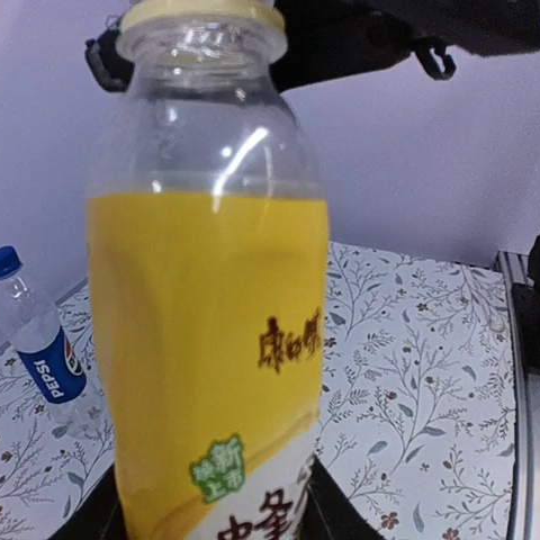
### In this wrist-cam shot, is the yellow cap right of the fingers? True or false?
False.

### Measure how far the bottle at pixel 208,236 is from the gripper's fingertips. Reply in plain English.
The straight-line distance between the gripper tips and the bottle at pixel 208,236 is 2.8 inches.

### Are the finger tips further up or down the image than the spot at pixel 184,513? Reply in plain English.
In the image, the finger tips appear further up.

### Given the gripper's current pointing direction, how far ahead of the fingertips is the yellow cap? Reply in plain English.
For the fingertips to be even with the yellow cap, the arm must advance 0.4 inches.

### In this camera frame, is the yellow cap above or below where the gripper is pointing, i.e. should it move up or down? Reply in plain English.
Pointing the TCP at the yellow cap means moving it in the image up.

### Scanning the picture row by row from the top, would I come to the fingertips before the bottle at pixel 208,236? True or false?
False.

